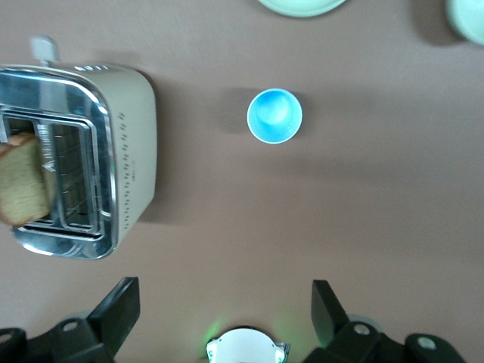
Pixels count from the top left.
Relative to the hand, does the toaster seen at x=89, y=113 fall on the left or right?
Left

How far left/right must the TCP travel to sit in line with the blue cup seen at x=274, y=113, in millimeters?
Right 59 mm

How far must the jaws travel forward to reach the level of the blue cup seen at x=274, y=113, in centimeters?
32.2 cm

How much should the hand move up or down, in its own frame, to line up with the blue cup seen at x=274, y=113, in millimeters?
Up 149 mm

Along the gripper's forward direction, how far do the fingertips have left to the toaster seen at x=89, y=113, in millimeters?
171 mm

